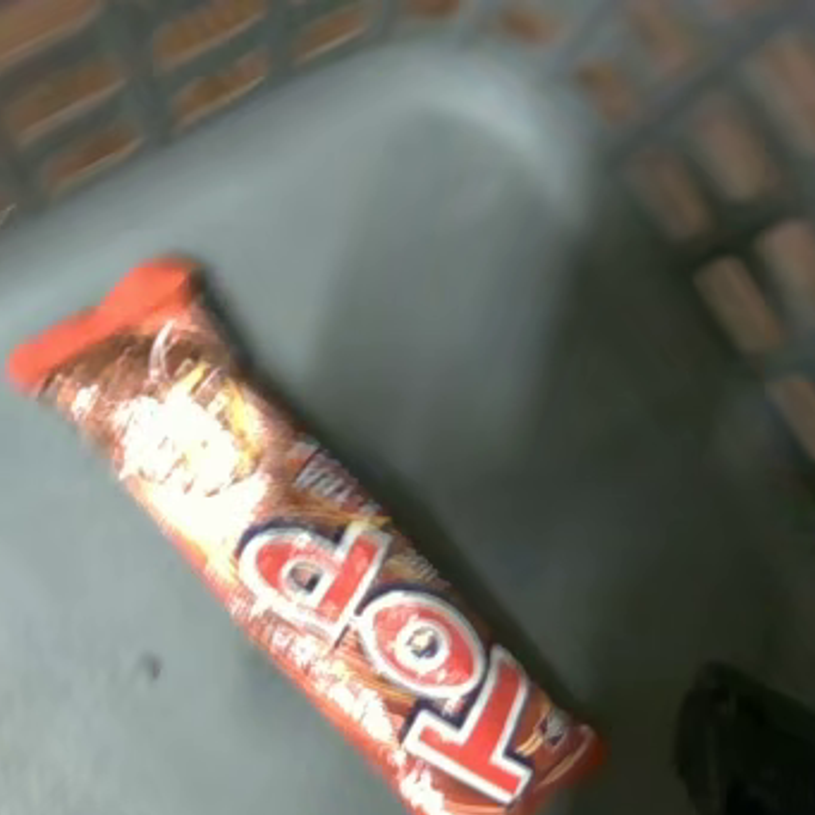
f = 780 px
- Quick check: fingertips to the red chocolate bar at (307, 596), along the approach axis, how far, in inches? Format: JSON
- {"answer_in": 3.3}
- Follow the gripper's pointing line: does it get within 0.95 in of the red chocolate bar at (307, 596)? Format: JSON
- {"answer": false}
